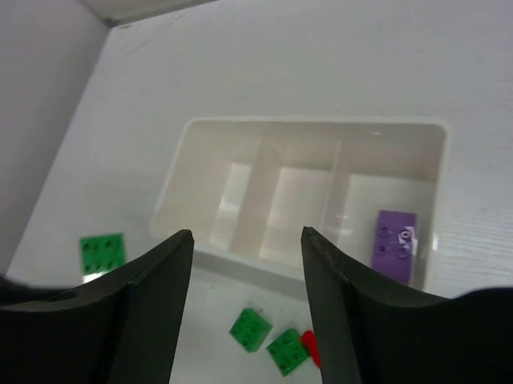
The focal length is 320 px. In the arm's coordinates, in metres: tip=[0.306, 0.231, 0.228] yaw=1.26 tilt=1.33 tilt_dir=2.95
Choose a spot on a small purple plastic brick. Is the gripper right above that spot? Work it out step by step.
Small purple plastic brick: pixel (394, 242)
Where the gripper would land: (344, 289)
Offset right in the picture ~ 0.057 m
Offset up in the picture ~ 0.029 m
Picture right, in the arm's axes = (cos(yaw), sin(yaw)) = (cos(1.26), sin(1.26)) = (0.306, 0.952)
Picture up, in the arm's axes = (-sin(yaw), cos(yaw)) = (-0.952, 0.306)
Move = offset right * picture right + offset up * picture up = 0.057 * (0.306, 0.952) + 0.029 * (-0.952, 0.306) = (-0.010, 0.063) m
Target = tip + move = (0.306, 0.231) + (-0.010, 0.063) = (0.296, 0.294) m
Length of the move = sqrt((-0.010)**2 + 0.063**2) = 0.064 m
Lined up (within 0.02 m)? 0.064 >= 0.02, so no
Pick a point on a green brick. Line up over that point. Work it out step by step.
Green brick: pixel (102, 251)
Where the gripper would land: (344, 289)
Offset right in the picture ~ -0.143 m
Offset up in the picture ~ 0.017 m
Picture right, in the arm's axes = (cos(yaw), sin(yaw)) = (cos(1.26), sin(1.26)) = (0.306, 0.952)
Picture up, in the arm's axes = (-sin(yaw), cos(yaw)) = (-0.952, 0.306)
Move = offset right * picture right + offset up * picture up = -0.143 * (0.306, 0.952) + 0.017 * (-0.952, 0.306) = (-0.060, -0.131) m
Target = tip + move = (0.306, 0.231) + (-0.060, -0.131) = (0.246, 0.100) m
Length of the move = sqrt((-0.060)**2 + (-0.131)**2) = 0.144 m
Already lined up (within 0.02 m)? 0.144 >= 0.02, so no
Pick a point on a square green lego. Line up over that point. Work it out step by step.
Square green lego: pixel (250, 330)
Where the gripper would land: (344, 289)
Offset right in the picture ~ -0.096 m
Offset up in the picture ~ -0.036 m
Picture right, in the arm's axes = (cos(yaw), sin(yaw)) = (cos(1.26), sin(1.26)) = (0.306, 0.952)
Picture up, in the arm's axes = (-sin(yaw), cos(yaw)) = (-0.952, 0.306)
Move = offset right * picture right + offset up * picture up = -0.096 * (0.306, 0.952) + (-0.036) * (-0.952, 0.306) = (0.005, -0.102) m
Target = tip + move = (0.306, 0.231) + (0.005, -0.102) = (0.311, 0.129) m
Length of the move = sqrt(0.005**2 + (-0.102)**2) = 0.102 m
Already lined up (within 0.02 m)? 0.102 >= 0.02, so no
